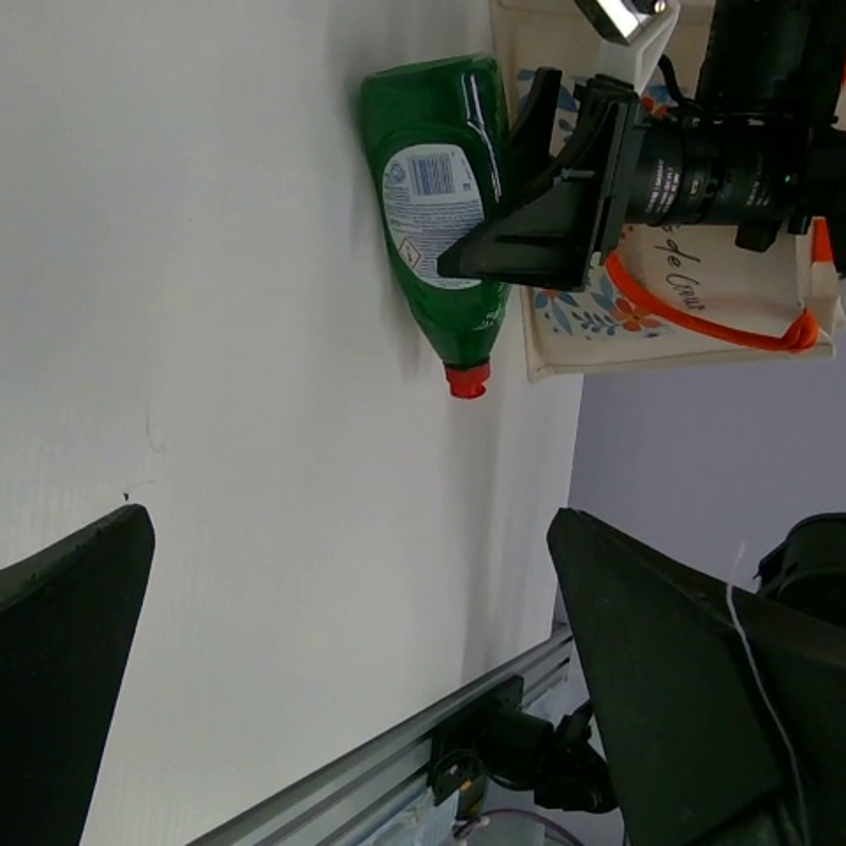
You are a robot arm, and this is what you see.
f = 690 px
- How far should you strafe to line up with the bottle seen at <441, 194>? Tell me briefly.
- Approximately 0.043 m right.
- what's the forward distance to the bottle seen at <441, 194> from the fingertips along the approach axis
Tell me briefly.
- Around 0.265 m forward.
